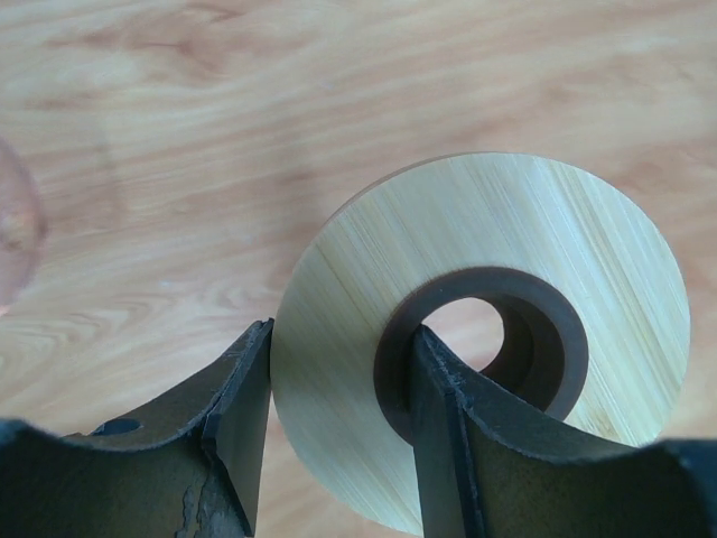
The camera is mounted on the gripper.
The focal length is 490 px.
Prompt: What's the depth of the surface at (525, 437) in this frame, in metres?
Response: ~0.068 metres

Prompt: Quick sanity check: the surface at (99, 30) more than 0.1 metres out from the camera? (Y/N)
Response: Y

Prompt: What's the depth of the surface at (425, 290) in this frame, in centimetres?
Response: ~12.9 centimetres

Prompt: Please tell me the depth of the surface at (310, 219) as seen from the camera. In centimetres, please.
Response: ~35.5 centimetres

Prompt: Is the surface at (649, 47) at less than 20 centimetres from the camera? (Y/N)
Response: N

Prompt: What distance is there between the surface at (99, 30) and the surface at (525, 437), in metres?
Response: ~0.376 metres

